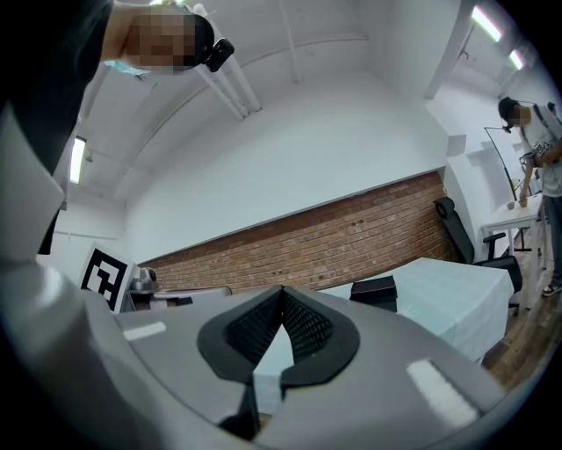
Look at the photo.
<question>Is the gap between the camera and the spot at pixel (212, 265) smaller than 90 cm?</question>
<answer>No.</answer>
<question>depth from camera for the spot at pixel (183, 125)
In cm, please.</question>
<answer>~135.2 cm.</answer>
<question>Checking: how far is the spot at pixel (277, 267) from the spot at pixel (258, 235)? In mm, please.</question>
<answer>~342 mm.</answer>
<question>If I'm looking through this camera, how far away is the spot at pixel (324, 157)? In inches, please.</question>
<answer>~40.2 in.</answer>
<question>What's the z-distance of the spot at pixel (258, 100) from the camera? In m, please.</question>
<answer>~1.308 m.</answer>
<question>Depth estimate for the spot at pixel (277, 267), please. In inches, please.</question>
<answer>~44.7 in.</answer>
